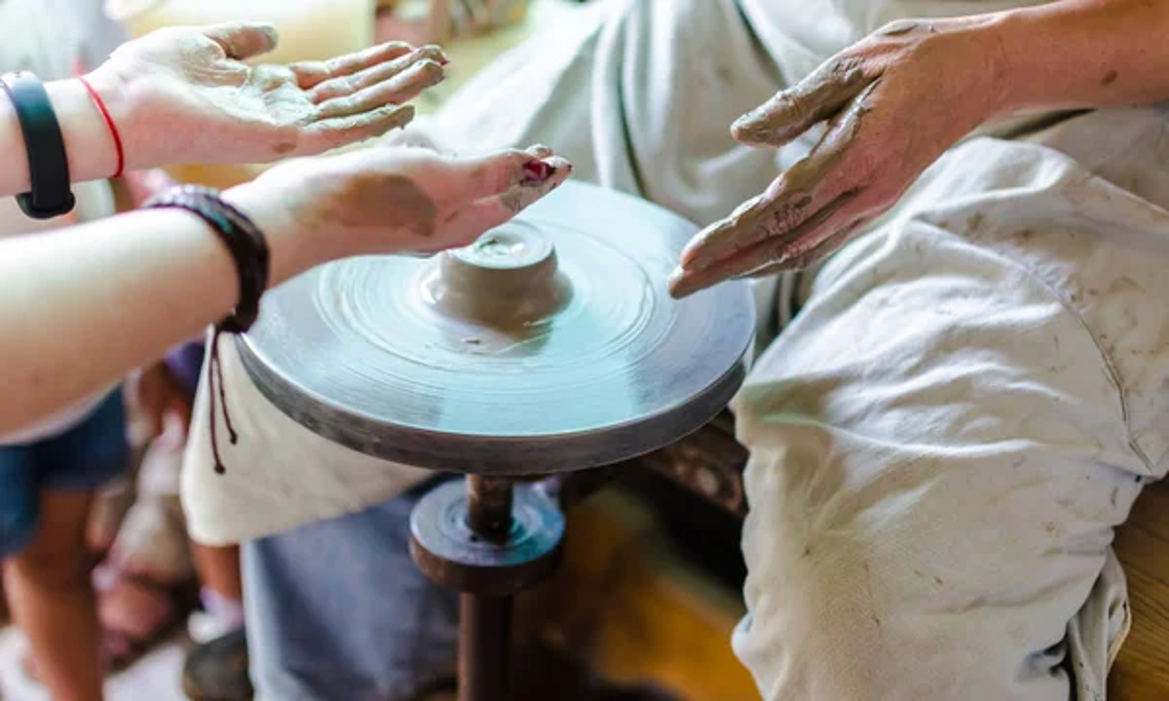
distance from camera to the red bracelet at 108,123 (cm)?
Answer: Depth: 98.4cm.
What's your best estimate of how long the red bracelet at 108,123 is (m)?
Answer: I make the red bracelet at 108,123 about 0.057m.
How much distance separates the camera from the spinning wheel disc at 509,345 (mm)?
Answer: About 983mm.
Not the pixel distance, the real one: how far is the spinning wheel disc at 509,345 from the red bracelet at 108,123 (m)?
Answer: That's roughly 0.255m.
